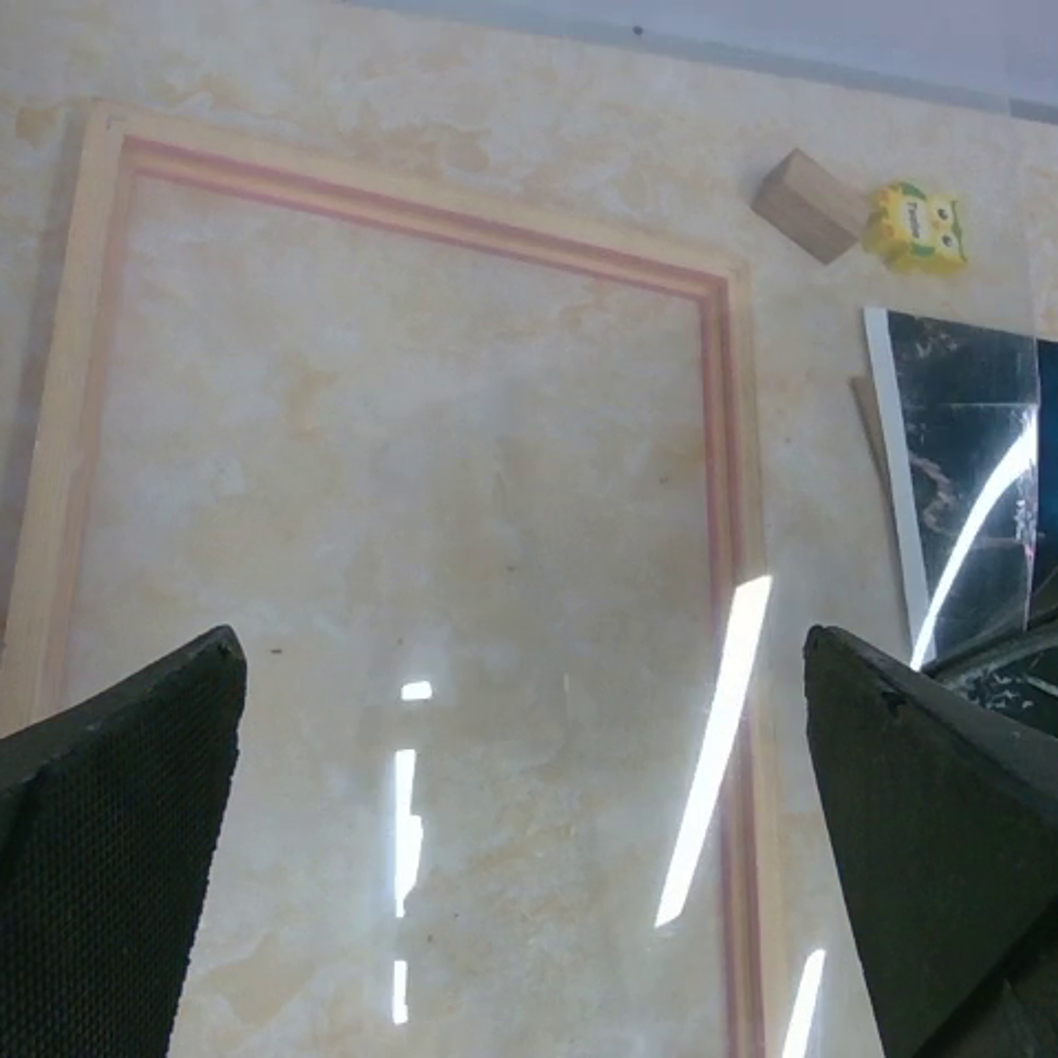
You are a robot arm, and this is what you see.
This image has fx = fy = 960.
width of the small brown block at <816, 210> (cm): 4.1
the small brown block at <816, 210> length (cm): 6.5
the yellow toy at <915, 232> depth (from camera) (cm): 58.7
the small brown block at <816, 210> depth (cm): 54.8
